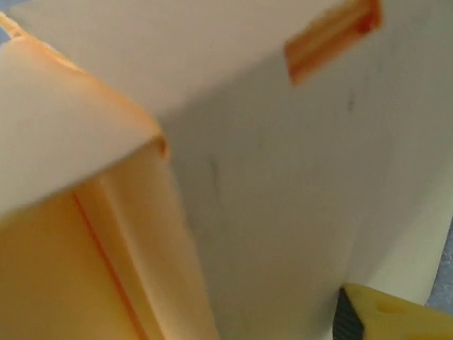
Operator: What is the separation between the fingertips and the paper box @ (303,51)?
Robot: ~2.5 inches
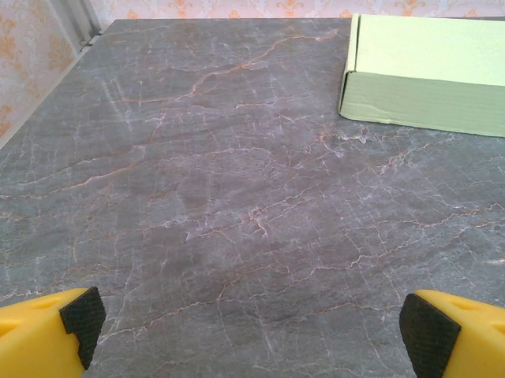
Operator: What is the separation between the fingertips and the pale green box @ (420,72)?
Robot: ~8.3 inches
